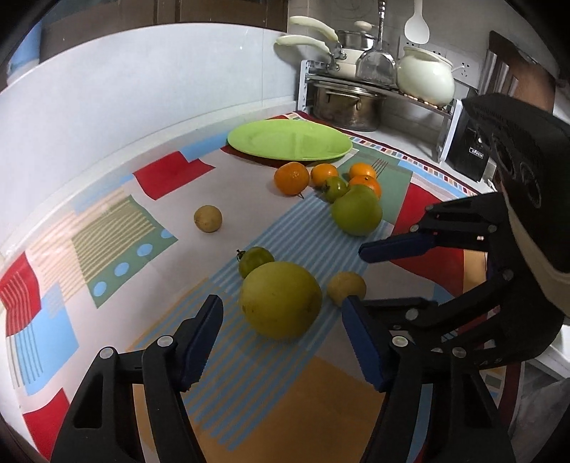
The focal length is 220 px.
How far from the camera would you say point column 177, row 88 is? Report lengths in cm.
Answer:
26.1 cm
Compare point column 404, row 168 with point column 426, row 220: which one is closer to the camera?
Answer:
point column 426, row 220
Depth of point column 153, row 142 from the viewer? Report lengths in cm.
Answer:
27.5 cm
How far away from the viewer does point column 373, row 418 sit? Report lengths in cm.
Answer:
9.6 cm
